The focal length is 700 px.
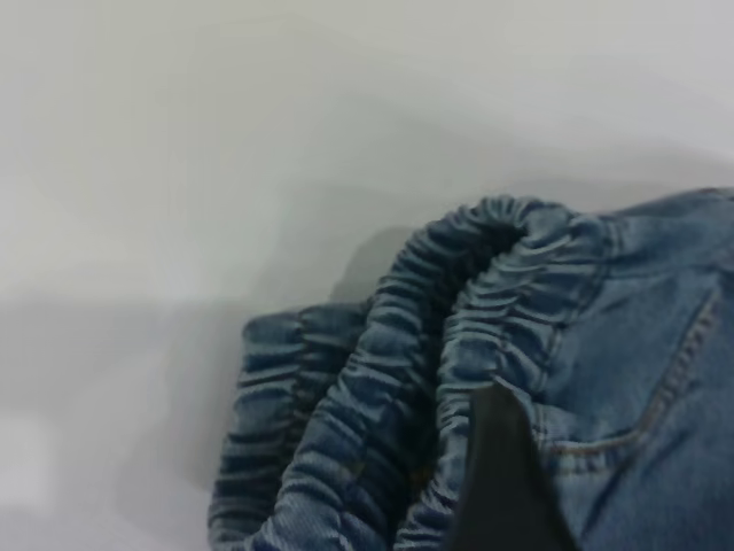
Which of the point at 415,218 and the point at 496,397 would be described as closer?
the point at 496,397

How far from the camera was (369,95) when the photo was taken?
0.789 feet

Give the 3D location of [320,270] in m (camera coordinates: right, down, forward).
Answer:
(-0.017, -0.004, 0.223)

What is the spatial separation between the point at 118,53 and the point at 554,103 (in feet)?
0.504

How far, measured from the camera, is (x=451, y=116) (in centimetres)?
24.9

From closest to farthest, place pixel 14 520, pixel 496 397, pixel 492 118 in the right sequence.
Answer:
pixel 496 397 < pixel 14 520 < pixel 492 118

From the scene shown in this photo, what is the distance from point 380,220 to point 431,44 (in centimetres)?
7.0

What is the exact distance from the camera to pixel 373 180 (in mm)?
235

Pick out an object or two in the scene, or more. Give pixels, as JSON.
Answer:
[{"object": "ruffled waistband", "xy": [459, 333]}]

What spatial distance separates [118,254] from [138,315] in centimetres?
1.9

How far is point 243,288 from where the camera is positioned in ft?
0.702

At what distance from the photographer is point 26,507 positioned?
0.608 ft

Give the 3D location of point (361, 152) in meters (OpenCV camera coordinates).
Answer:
(-0.004, -0.044, 0.235)

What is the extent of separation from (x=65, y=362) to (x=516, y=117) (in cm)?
17.2

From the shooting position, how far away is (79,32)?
0.212 meters

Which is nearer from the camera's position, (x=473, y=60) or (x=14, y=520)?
(x=14, y=520)

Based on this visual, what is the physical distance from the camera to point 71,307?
197mm

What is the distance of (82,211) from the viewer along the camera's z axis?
7.97 inches
